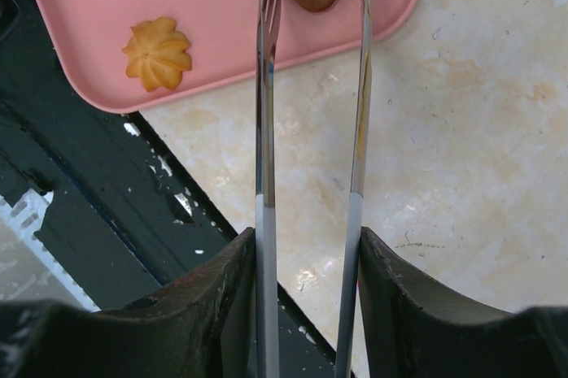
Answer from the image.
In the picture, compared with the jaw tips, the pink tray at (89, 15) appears higher.
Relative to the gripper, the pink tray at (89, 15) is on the left.
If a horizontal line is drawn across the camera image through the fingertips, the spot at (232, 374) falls below it.
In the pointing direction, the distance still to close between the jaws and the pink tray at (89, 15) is 14.0cm.
